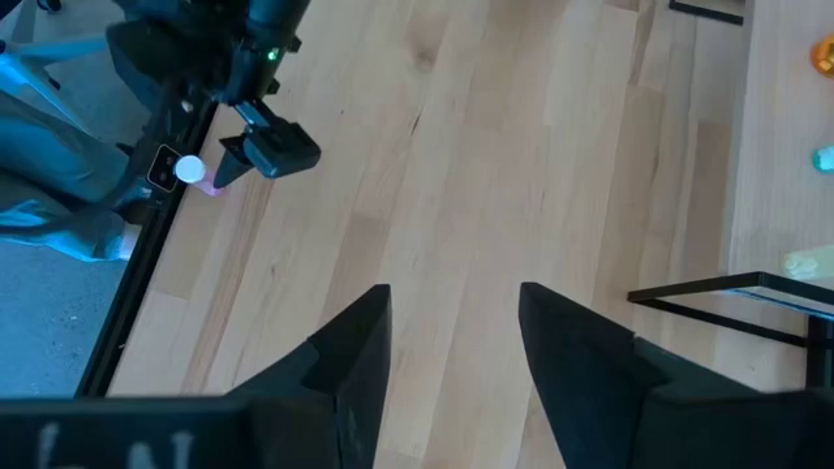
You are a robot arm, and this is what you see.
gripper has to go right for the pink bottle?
No
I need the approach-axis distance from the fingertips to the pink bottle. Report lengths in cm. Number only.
31.5
